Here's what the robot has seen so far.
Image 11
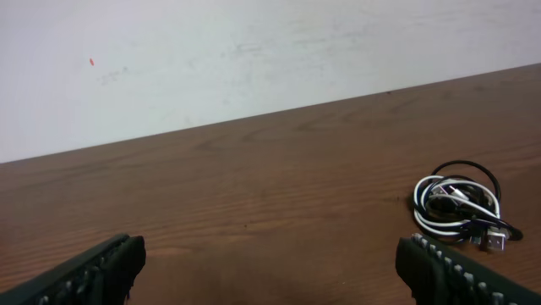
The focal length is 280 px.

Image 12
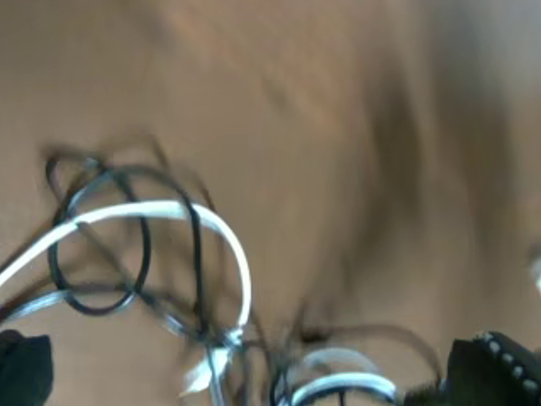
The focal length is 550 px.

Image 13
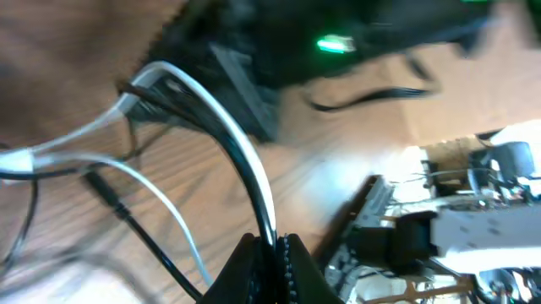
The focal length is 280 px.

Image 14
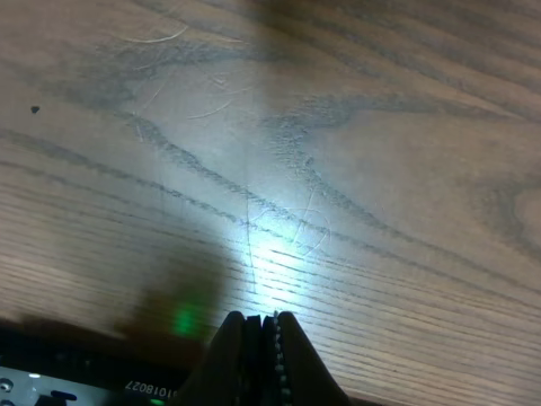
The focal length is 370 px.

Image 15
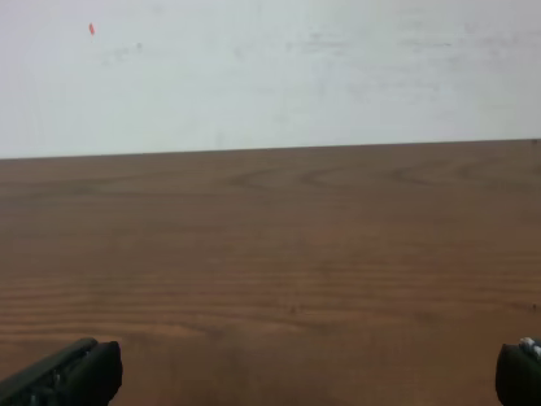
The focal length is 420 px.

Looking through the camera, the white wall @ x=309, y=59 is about 544 mm away.
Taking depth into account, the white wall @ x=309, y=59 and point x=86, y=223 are 330 mm apart.
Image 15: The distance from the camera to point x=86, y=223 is 458 mm.
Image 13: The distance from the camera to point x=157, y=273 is 250 mm.
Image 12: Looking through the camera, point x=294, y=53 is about 314 mm away.
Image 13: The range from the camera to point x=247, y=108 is 127 mm.
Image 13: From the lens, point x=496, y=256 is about 289 mm away.
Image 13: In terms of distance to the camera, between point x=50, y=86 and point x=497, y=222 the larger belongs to point x=497, y=222.
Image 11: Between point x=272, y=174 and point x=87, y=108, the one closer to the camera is point x=272, y=174.
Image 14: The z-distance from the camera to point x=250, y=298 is 215 mm.
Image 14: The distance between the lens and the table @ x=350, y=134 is 173 mm.
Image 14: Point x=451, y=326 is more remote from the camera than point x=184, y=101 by 51 mm.
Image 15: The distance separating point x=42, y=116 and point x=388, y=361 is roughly 545 mm.
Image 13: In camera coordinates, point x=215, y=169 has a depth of 317 mm.
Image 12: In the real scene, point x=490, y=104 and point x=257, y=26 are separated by 301 mm, point to point.
